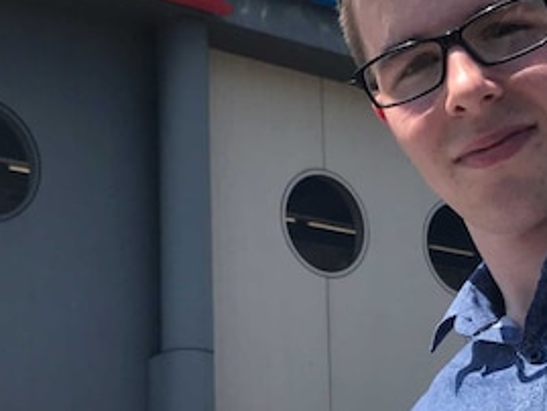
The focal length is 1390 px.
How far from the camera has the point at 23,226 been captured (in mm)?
17588

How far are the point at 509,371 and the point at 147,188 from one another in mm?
17127

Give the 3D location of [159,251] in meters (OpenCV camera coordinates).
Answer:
(-1.52, 0.62, 18.60)

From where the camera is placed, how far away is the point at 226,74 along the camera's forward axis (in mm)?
19671

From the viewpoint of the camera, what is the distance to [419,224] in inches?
829

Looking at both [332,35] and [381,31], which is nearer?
[381,31]

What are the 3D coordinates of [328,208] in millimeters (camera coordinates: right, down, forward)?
(800, 49, 20304)

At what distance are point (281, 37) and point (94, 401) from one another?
18.2 ft

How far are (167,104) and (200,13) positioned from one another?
128 cm

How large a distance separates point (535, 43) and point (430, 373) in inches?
751

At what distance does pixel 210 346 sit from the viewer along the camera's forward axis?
17996mm

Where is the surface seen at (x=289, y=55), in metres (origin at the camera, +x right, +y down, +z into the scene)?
(0.23, -2.10, 19.72)

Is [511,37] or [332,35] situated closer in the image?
[511,37]

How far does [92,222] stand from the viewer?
1816 cm

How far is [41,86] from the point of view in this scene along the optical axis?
18.1 meters

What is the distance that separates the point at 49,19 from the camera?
1842cm

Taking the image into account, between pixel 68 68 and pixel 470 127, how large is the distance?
55.6 feet

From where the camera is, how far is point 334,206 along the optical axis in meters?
20.4

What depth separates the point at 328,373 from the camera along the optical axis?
64.2 feet

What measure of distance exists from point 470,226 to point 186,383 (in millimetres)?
15857
